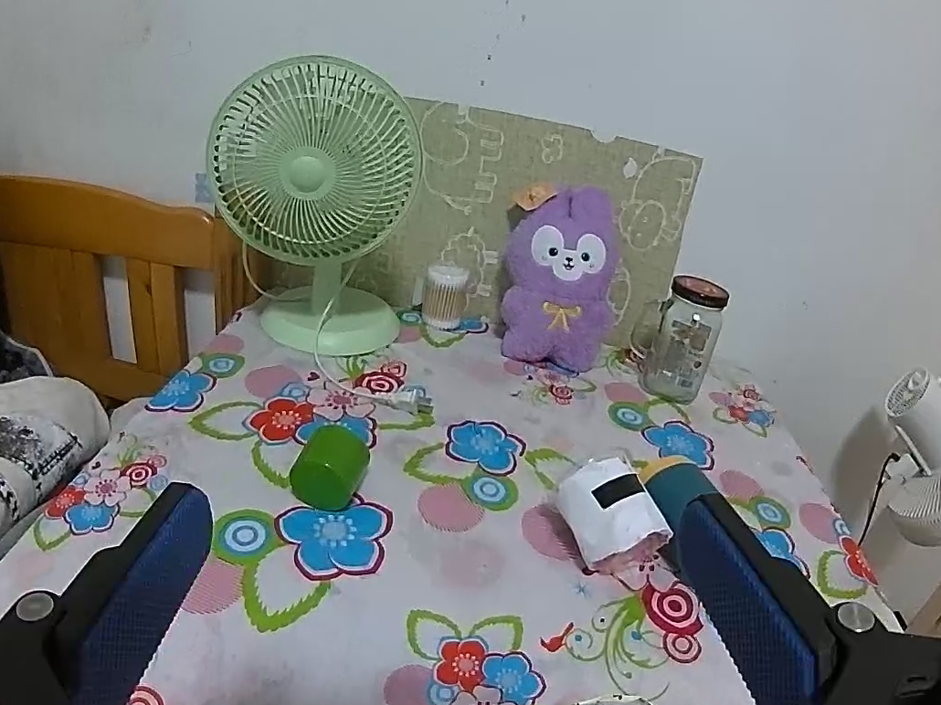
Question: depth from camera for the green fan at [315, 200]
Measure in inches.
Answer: around 20.5 inches

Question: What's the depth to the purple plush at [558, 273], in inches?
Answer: around 25.8 inches

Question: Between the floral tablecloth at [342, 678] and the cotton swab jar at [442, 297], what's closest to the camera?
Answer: the floral tablecloth

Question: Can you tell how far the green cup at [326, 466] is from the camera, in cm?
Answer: around 39.5 centimetres

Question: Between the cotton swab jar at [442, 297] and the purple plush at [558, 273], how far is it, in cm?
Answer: around 15.8 centimetres

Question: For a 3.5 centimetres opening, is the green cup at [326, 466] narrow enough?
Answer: no

